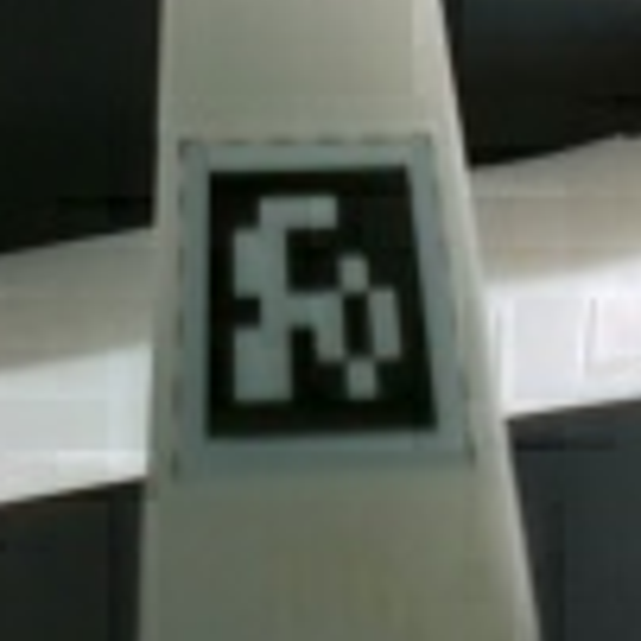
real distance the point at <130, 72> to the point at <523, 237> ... 9.3 cm.
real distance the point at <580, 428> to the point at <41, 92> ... 14.8 cm.
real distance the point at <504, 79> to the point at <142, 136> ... 8.6 cm.
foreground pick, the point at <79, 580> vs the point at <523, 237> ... The point at <523, 237>.
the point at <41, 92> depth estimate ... 23.1 cm.
